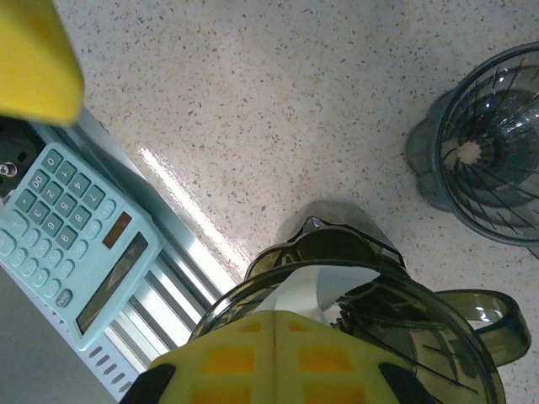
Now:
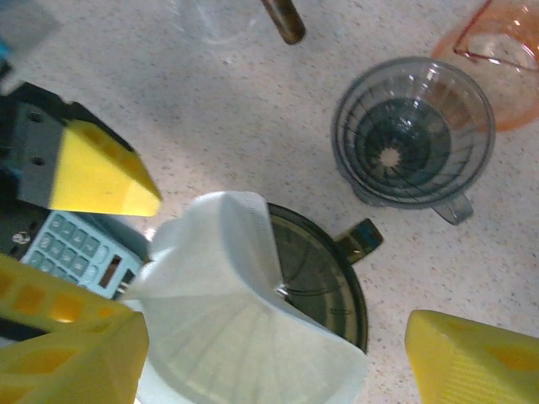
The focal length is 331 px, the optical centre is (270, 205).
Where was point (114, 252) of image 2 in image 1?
[121, 209]
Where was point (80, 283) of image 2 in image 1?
[80, 237]
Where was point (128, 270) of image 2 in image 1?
[138, 234]
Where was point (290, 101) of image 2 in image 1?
[362, 56]
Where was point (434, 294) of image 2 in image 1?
hidden
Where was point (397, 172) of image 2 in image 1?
[478, 176]
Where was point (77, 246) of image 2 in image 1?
[78, 194]
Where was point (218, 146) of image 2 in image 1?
[262, 99]
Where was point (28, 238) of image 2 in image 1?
[15, 171]
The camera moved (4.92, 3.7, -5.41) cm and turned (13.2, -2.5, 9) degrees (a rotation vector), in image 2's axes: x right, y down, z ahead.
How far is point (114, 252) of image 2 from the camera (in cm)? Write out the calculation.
In image 1: (121, 209)
Lens distortion: small
With the camera's turn undone = (121, 209) rotated by (-13.2, 2.5, -9) degrees = (141, 309)
Shift in y = 309 - 252 = 57 px
Pixels from centre = 309 - 205 = 104 px
Depth = (focal length × move down - pixels from centre × move ahead) / shift = (331 × 3.7 - 104 × (-5.41)) / 57 = (1224.7 - (-562.64)) / 57 = 1787.34 / 57 = 31.4 cm
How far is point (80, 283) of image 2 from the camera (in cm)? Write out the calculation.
In image 1: (80, 237)
Lens distortion: small
With the camera's turn undone = (80, 237) rotated by (-13.2, 2.5, -9) degrees = (102, 345)
Shift in y = 345 - 283 = 62 px
Pixels from centre = 345 - 205 = 140 px
Depth = (focal length × move down - pixels from centre × move ahead) / shift = (331 × 3.7 - 140 × (-5.41)) / 62 = (1224.7 - (-757.4)) / 62 = 1982.1 / 62 = 32.0 cm
